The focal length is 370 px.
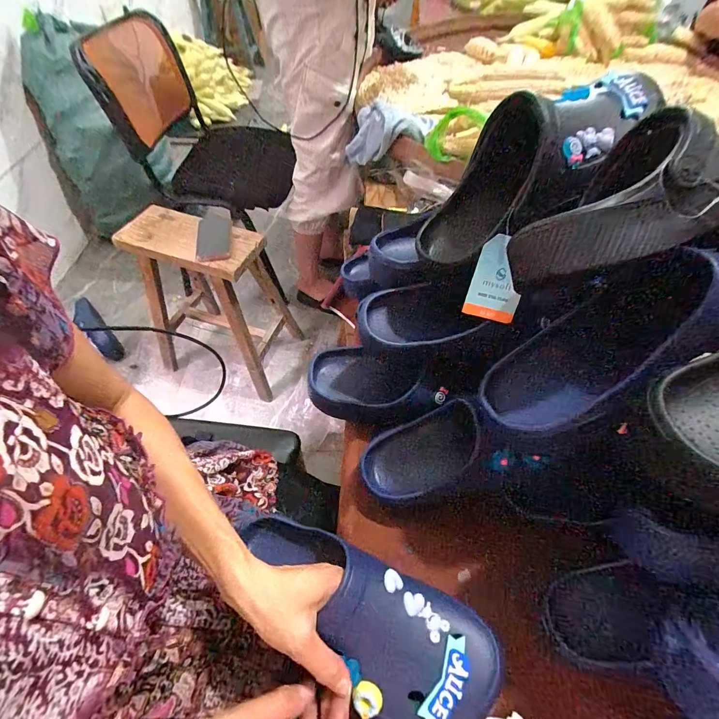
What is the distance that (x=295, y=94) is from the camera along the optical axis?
965mm

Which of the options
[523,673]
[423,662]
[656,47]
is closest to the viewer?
[423,662]

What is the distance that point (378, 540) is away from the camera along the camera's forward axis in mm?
425

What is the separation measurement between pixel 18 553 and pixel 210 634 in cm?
26.4

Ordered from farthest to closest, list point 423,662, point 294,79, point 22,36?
point 22,36 → point 294,79 → point 423,662

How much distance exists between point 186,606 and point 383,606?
205 mm

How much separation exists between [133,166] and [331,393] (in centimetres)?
159.0

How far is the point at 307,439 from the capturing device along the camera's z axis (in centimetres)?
112.8

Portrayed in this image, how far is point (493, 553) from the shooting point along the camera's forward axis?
38.4cm

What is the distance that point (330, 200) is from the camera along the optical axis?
1.112 metres

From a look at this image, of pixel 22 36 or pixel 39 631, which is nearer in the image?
pixel 39 631

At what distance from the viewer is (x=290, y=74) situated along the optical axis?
91.7cm

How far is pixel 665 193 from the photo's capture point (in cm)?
23.5

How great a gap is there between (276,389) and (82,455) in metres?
1.099

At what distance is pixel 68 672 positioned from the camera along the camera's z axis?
0.730 ft

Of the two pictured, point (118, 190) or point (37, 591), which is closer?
point (37, 591)

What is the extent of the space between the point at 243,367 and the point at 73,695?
1.108m

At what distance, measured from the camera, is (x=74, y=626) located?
0.224 metres

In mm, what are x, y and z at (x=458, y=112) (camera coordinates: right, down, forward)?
(190, -475, 702)

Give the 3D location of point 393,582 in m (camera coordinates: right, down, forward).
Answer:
(0.030, 0.197, 0.323)

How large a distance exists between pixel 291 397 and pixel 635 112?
109.6cm

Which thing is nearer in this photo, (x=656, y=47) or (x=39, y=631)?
(x=39, y=631)

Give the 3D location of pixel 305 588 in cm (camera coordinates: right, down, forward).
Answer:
(-4.5, 18.9, 30.2)
